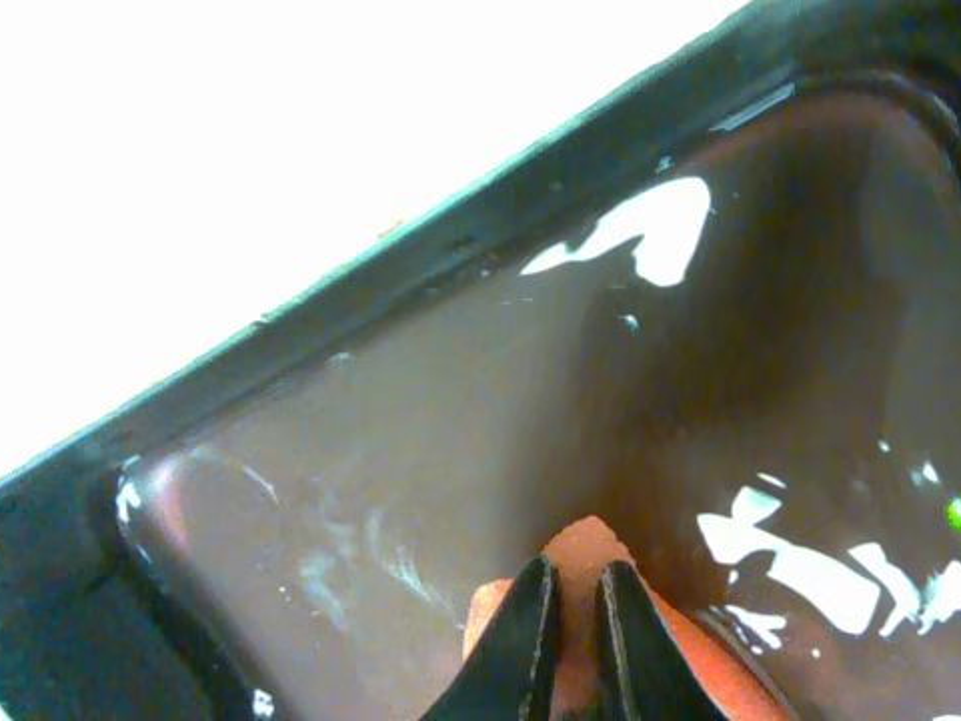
Prompt: what is distance of the dark tray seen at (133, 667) to the camera
Response: The distance from the camera to the dark tray is 13.4 centimeters.

Prompt: Relative to my fingertips, how far to the side is the dark tray?
Response: Laterally, the dark tray lies away from the gripper tips by 9.3 centimeters left.

Prompt: Homework: given the wrist camera view, must the robot's hand move up or down to point directly at the dark tray?
Response: In this camera frame, the fingers aim at the dark tray once they move down.

